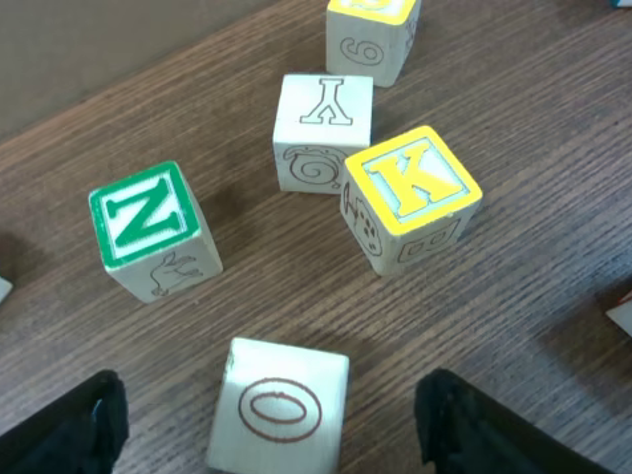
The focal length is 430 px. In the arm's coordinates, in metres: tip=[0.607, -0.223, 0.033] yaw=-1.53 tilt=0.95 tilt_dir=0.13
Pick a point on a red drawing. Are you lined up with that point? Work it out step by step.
Red drawing: pixel (279, 429)
Spot straight below the gripper: (278, 397)
Offset right in the picture ≈ 0.000 m
Offset up in the picture ≈ -0.007 m
Picture right, in the arm's axes = (cos(yaw), sin(yaw)) = (cos(-1.53), sin(-1.53)) = (0.041, -0.999)
Picture up, in the arm's axes = (-sin(yaw), cos(yaw)) = (0.999, 0.041)
Move = offset right × picture right + offset up × picture up = 0.000 × (0.041, -0.999) + (-0.007) × (0.999, 0.041) = (-0.007, 0.000) m
Target = tip + move = (0.607, -0.223) + (-0.007, 0.000) = (0.600, -0.223) m
Length of the move = √((-0.007)² + 0.000²) = 0.007 m
Lined up (within 0.02 m)? 0.007 < 0.02, so yes
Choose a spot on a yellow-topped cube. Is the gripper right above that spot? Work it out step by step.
Yellow-topped cube: pixel (412, 191)
Spot straight below the gripper: (278, 397)
Offset right in the picture ≈ 0.038 m
Offset up in the picture ≈ 0.055 m
Picture right, in the arm's axes = (cos(yaw), sin(yaw)) = (cos(-1.53), sin(-1.53)) = (0.041, -0.999)
Picture up, in the arm's axes = (-sin(yaw), cos(yaw)) = (0.999, 0.041)
Move = offset right × picture right + offset up × picture up = 0.038 × (0.041, -0.999) + 0.055 × (0.999, 0.041) = (0.057, -0.036) m
Target = tip + move = (0.607, -0.223) + (0.057, -0.036) = (0.664, -0.259) m
Length of the move = √(0.057² + (-0.036)²) = 0.067 m
Lined up (within 0.02 m)? 0.067 ≥ 0.02, so no
